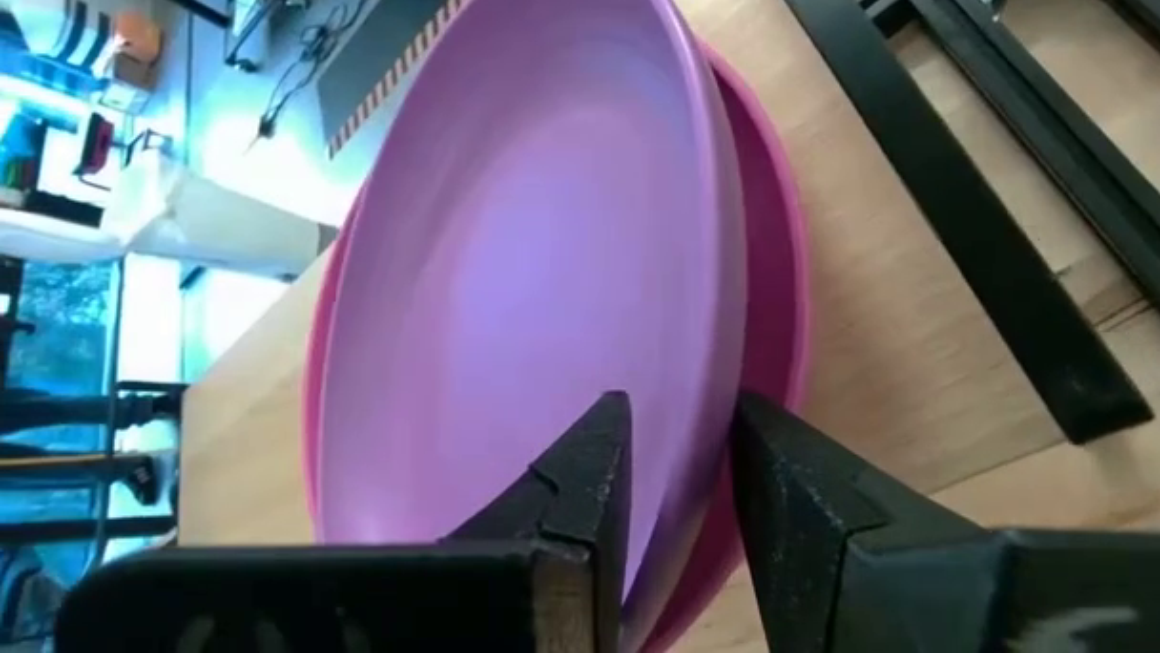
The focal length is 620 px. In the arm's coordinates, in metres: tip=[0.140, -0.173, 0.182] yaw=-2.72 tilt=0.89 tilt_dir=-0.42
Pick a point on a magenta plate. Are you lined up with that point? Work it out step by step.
Magenta plate: pixel (766, 310)
Where the gripper would land, going straight down: (748, 425)
Gap right in the picture ≈ 0.007 m
Gap up in the picture ≈ 0.022 m
Picture right, in the arm's axes = (cos(yaw), sin(yaw)) = (cos(-2.72), sin(-2.72)) = (-0.912, -0.409)
Picture up, in the arm's axes = (-sin(yaw), cos(yaw)) = (0.409, -0.912)
Move = gap right × picture right + gap up × picture up = 0.007 × (-0.912, -0.409) + 0.022 × (0.409, -0.912) = (0.003, -0.023) m
Goal = tip + move = (0.140, -0.173) + (0.003, -0.023) = (0.143, -0.196) m
Length of the move = √(0.003² + (-0.023)²) = 0.023 m
Lined up (within 0.02 m)? 0.023 ≥ 0.02, so no
